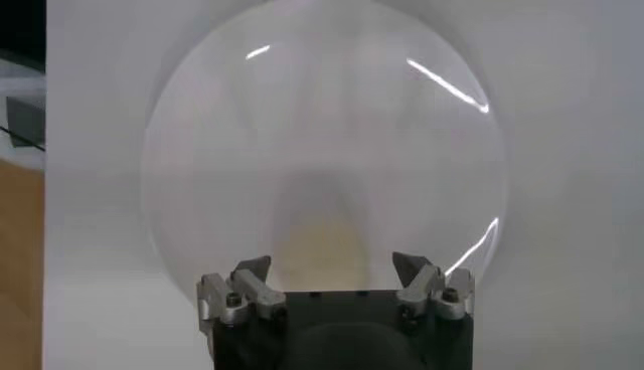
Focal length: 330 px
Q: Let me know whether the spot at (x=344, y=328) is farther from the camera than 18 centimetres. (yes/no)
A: no
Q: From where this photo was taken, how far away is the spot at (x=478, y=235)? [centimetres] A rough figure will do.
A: Around 30 centimetres.
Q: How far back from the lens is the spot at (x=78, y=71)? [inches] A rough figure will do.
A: Looks like 12 inches.
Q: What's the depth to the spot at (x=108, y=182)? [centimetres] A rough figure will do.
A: It's about 30 centimetres away.
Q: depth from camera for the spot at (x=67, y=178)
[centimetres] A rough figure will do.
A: About 30 centimetres.
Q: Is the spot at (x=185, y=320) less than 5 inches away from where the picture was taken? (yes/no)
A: no
